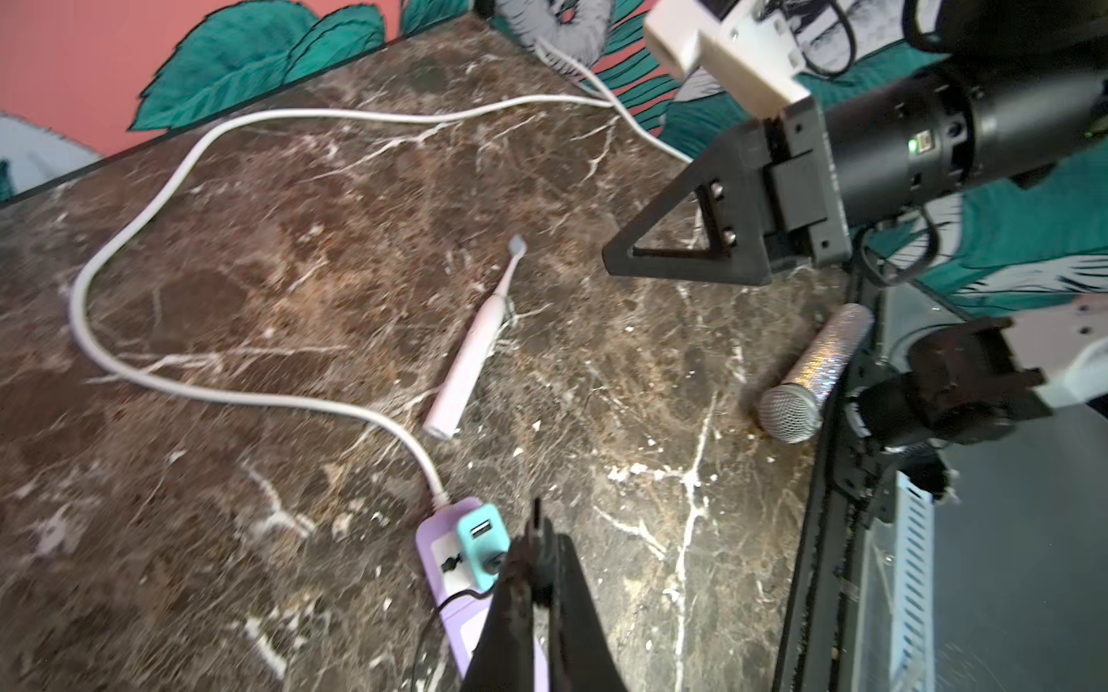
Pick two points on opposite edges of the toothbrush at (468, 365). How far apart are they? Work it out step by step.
Real size ~ 21.0 cm
Edges: (435, 437), (525, 242)
Apparent size = sqrt((525 - 435)**2 + (437 - 242)**2) = 215 px
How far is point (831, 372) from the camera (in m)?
0.417
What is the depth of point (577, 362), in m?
0.388
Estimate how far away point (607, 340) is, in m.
0.410
